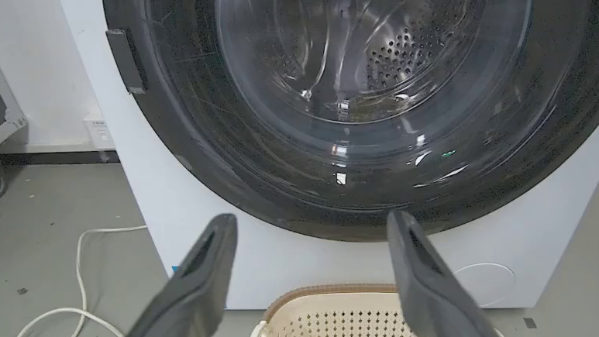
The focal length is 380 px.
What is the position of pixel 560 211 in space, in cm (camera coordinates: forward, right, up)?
(48.1, 35.0, -5.7)

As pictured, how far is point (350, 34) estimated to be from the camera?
0.427 m

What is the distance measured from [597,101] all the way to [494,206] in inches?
5.83

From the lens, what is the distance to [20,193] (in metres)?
1.113

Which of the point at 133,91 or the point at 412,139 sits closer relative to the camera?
the point at 133,91

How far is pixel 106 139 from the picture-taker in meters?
1.130

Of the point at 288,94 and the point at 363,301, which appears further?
the point at 363,301

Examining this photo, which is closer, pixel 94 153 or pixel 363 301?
pixel 363 301

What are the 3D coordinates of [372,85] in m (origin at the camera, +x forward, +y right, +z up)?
(0.453, 0.086, 0.097)

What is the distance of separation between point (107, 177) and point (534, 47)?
3.640ft

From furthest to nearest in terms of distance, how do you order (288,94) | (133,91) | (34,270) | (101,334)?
(34,270) > (101,334) > (288,94) > (133,91)

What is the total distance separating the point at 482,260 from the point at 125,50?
528mm

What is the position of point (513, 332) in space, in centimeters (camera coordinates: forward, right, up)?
(59.7, 36.2, -27.8)

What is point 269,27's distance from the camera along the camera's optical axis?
1.390 feet

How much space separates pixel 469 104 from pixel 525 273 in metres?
0.306

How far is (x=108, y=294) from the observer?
750 mm

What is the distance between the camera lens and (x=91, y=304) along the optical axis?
0.735m

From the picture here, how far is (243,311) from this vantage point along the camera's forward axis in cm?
67.6

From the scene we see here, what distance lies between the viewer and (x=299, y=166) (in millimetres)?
455

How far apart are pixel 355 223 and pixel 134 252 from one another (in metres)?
0.590

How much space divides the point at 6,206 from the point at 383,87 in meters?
1.103

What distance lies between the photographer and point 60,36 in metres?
1.002

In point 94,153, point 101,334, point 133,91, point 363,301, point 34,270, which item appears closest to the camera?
point 133,91
